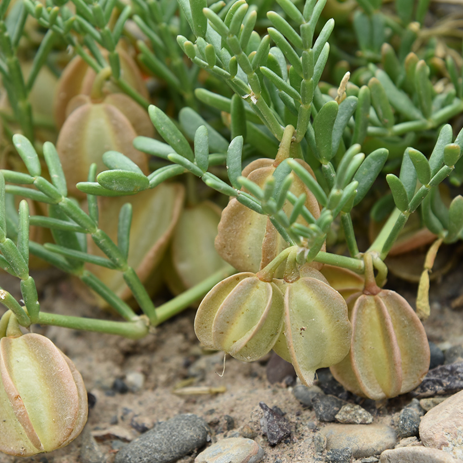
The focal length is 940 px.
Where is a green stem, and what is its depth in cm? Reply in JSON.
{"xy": [190, 296], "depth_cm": 19.0}
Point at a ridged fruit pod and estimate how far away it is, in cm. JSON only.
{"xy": [26, 396], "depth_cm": 16.4}
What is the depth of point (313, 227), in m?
0.15
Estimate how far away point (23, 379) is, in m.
0.16
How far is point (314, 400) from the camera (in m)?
0.18
